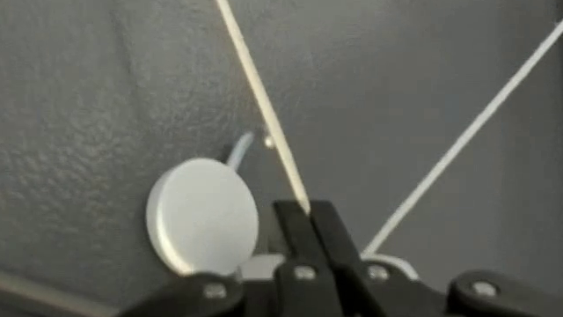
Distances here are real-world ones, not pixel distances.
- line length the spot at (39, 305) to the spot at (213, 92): 8.4cm
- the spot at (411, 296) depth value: 12.3cm
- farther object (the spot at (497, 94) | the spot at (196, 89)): the spot at (497, 94)
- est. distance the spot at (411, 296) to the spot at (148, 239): 7.3cm
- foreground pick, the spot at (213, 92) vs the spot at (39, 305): the spot at (39, 305)
